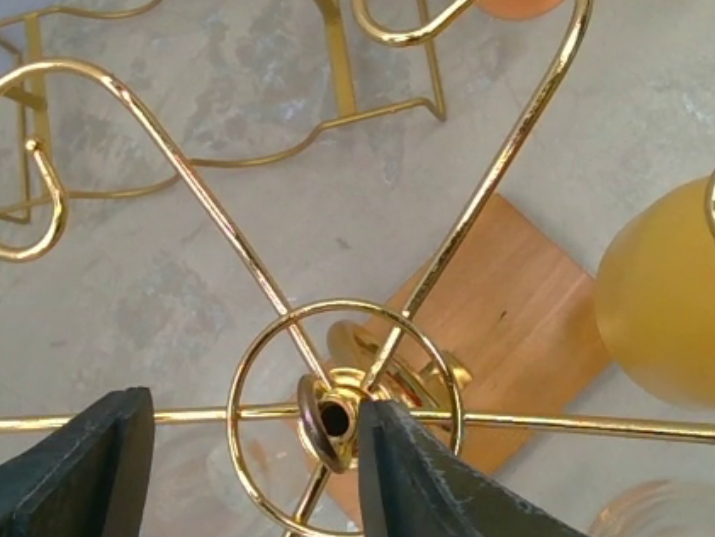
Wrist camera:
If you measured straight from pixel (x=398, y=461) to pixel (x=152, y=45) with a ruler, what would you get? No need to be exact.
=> Around 53 cm.
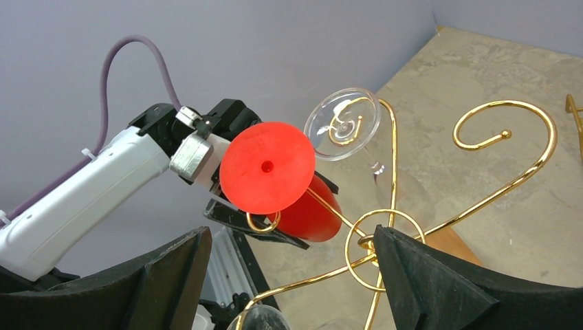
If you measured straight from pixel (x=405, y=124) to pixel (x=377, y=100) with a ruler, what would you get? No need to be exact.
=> Around 44 cm.
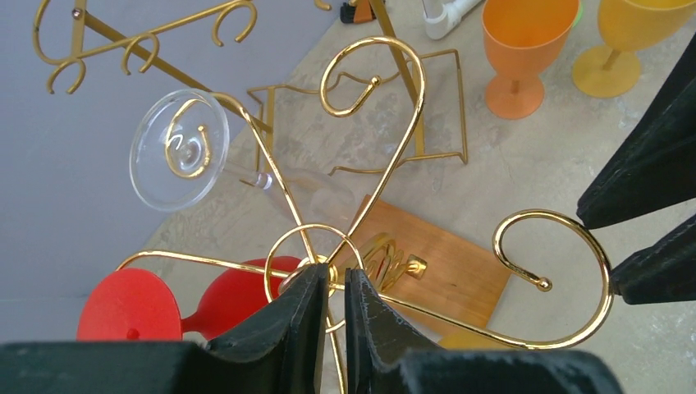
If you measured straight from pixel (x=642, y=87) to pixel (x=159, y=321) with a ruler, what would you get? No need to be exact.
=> Around 56 cm.
